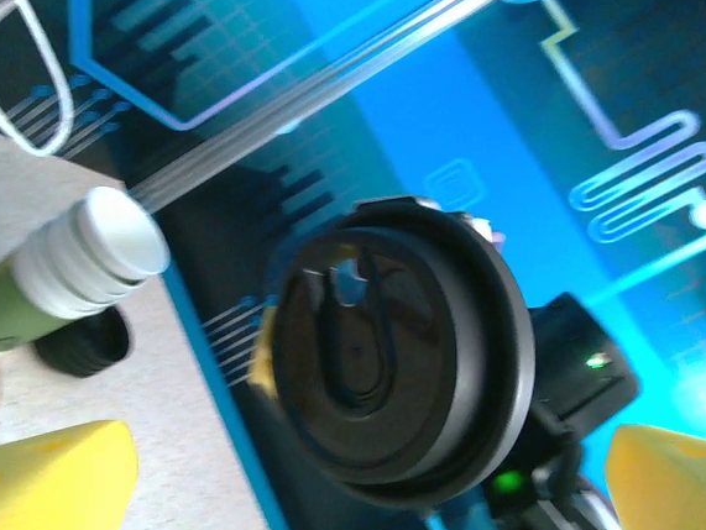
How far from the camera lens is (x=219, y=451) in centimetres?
67.7

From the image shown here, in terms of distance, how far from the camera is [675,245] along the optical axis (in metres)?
0.655

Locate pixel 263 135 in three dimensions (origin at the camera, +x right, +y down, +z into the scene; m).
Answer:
(-0.152, -0.221, 0.827)

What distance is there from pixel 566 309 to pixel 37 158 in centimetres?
68.3

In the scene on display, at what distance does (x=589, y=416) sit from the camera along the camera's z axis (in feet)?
0.876

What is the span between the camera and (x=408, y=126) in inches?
30.55

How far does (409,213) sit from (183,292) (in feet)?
2.507

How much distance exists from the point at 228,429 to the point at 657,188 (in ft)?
2.379

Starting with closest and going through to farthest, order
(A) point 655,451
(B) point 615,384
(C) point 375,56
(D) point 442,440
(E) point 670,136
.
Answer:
(A) point 655,451 → (D) point 442,440 → (B) point 615,384 → (E) point 670,136 → (C) point 375,56

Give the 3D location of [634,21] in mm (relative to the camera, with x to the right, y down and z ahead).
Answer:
(420, -363, 706)

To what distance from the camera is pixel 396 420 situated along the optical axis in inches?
4.88

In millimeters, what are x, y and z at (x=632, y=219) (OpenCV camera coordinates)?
(398, -65, 674)

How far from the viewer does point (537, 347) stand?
0.263 metres

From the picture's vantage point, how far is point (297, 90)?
79.9 cm

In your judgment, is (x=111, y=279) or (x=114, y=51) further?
(x=114, y=51)

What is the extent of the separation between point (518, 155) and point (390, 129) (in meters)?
0.207

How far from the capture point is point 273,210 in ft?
2.684

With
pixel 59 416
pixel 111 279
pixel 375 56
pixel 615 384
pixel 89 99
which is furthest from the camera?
pixel 375 56

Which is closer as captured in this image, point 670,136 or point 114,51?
point 114,51

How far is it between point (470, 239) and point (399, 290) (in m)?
0.023

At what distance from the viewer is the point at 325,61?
78.1cm

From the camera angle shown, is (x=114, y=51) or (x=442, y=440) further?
(x=114, y=51)

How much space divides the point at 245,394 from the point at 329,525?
0.792ft
